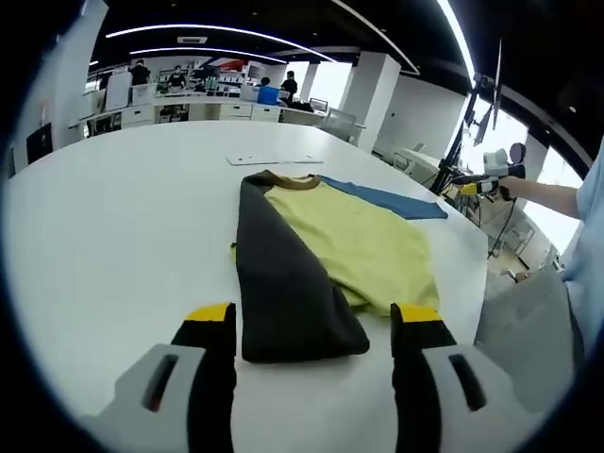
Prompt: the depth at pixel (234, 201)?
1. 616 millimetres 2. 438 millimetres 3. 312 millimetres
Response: 3.

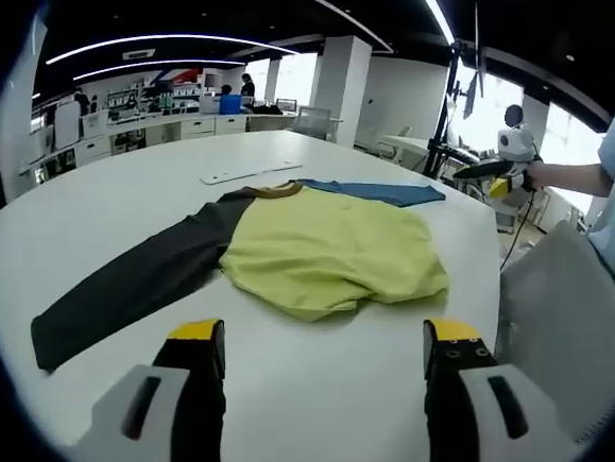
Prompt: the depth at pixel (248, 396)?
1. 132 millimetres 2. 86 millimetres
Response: 1.

